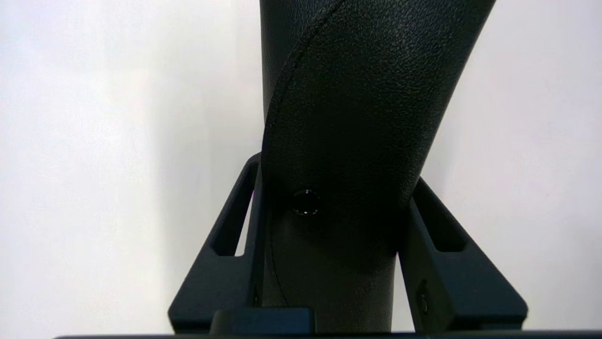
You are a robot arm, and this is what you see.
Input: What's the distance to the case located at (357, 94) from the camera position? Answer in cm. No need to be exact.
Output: 8
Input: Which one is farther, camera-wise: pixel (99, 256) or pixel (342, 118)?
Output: pixel (99, 256)
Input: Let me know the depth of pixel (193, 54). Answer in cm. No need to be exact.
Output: 14
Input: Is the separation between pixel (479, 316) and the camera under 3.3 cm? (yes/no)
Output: No.
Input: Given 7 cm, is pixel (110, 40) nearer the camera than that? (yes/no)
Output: No.
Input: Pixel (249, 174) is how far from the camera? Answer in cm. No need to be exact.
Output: 12
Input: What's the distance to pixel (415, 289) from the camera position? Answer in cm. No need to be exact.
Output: 9
